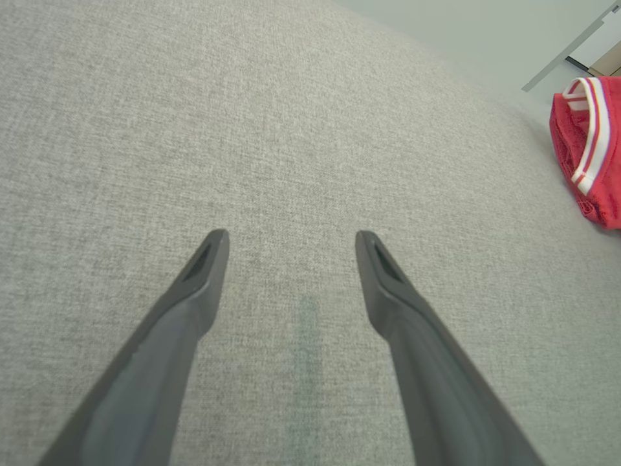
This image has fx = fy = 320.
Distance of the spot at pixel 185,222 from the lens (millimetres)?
116 mm
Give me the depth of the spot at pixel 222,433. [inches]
3.9 in
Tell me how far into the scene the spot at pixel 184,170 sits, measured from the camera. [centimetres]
12.4 cm
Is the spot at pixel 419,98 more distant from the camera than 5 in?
Yes
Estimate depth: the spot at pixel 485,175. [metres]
0.227 m
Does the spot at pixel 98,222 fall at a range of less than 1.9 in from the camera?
No
